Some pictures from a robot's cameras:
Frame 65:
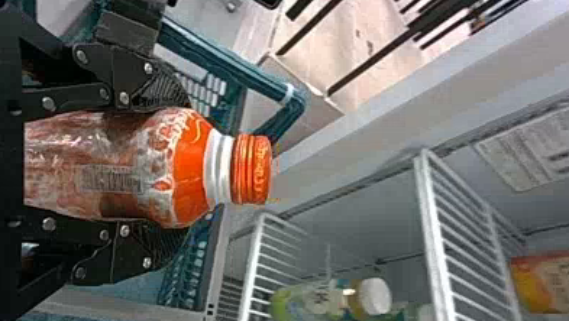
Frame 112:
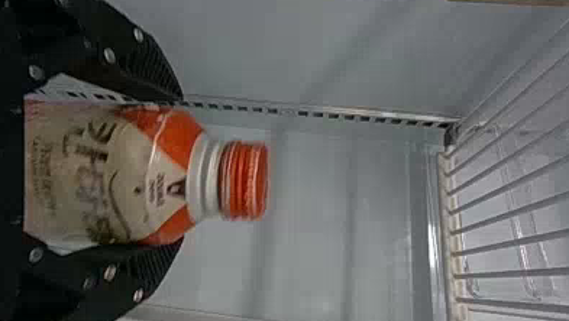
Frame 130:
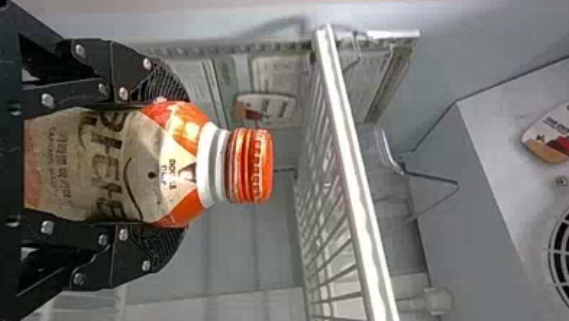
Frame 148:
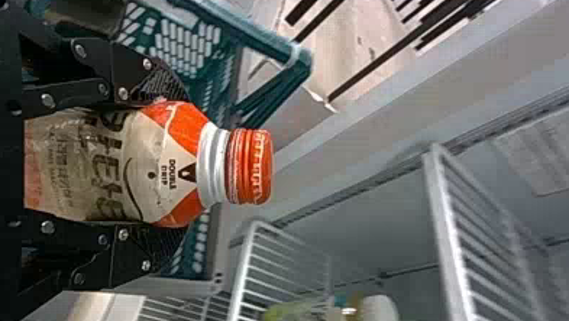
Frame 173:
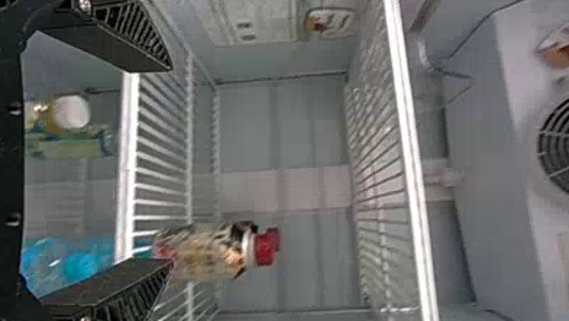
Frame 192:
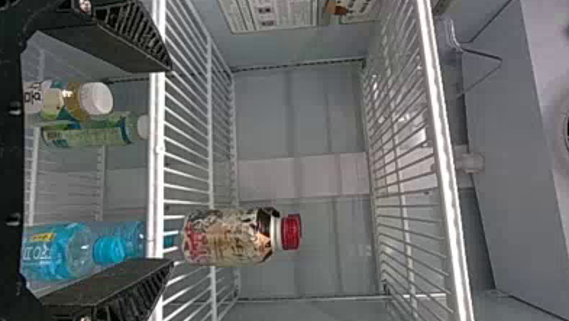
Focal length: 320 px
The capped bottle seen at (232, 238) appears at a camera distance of 0.344 m.
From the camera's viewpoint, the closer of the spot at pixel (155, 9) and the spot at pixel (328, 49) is the spot at pixel (155, 9).
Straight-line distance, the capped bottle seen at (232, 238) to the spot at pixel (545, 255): 0.440 m.
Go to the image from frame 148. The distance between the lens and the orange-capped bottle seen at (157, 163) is 0.130 m.
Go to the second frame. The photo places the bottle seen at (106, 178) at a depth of 0.133 m.
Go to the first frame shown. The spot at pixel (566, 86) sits 0.280 m from the camera.
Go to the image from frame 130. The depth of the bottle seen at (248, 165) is 0.139 m.
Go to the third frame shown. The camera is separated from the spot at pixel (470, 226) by 0.389 m.
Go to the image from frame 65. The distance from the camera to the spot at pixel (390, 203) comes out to 0.486 m.
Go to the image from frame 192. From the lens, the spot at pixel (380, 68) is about 0.527 m away.
